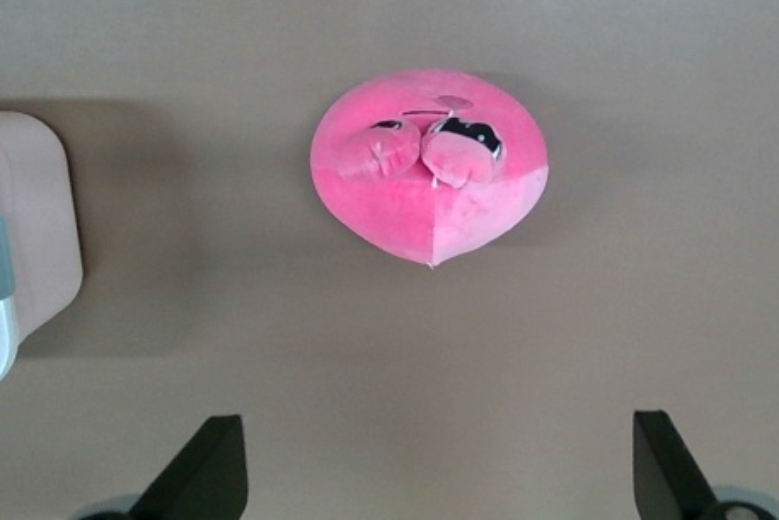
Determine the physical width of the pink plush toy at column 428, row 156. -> Something like 17.4 cm.
